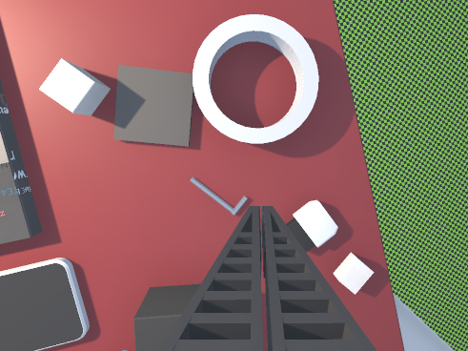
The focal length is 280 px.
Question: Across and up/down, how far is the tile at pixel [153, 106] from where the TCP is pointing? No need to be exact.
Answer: left by 3 inches, up by 1 inch

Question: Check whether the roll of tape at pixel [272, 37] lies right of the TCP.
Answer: yes

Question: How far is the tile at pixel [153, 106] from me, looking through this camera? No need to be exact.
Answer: about 9 inches

